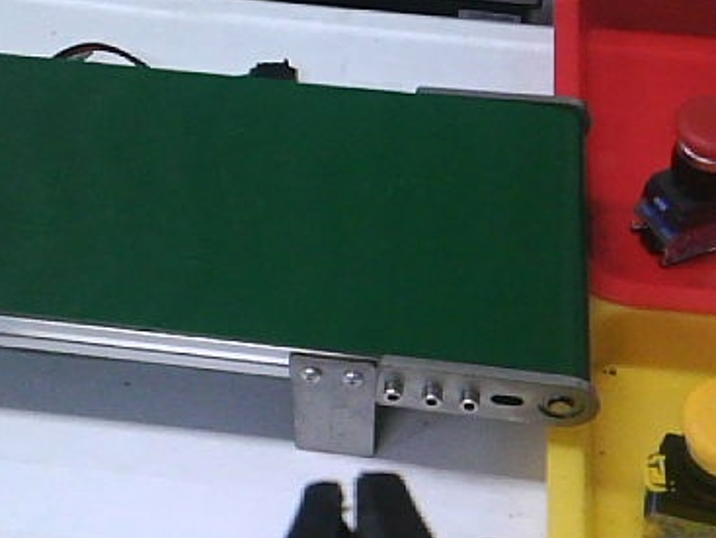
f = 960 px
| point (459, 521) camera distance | 38.4 centimeters. |
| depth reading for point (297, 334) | 35.7 centimeters. |
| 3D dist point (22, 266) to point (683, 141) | 28.0 centimeters. |
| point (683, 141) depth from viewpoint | 41.9 centimeters. |
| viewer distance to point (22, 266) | 37.5 centimeters. |
